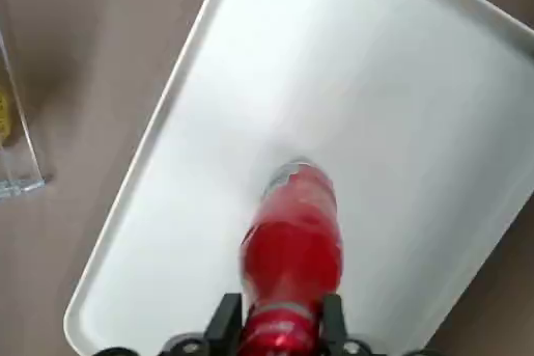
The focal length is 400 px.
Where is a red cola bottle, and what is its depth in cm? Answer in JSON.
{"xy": [292, 244], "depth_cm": 17.0}
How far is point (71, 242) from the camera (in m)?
0.31
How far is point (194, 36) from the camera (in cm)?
27.5
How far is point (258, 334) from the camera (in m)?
0.13
